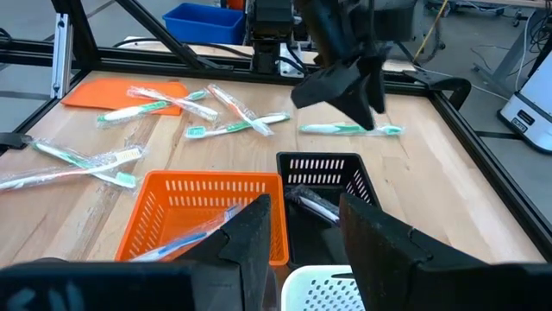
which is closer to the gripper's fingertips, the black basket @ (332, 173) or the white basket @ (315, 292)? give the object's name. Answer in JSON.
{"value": "white basket"}

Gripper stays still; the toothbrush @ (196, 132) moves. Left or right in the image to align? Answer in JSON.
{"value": "right"}

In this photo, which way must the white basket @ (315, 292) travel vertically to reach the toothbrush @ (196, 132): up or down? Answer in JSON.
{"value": "up"}

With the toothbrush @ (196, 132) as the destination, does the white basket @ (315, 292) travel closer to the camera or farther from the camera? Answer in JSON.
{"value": "farther"}

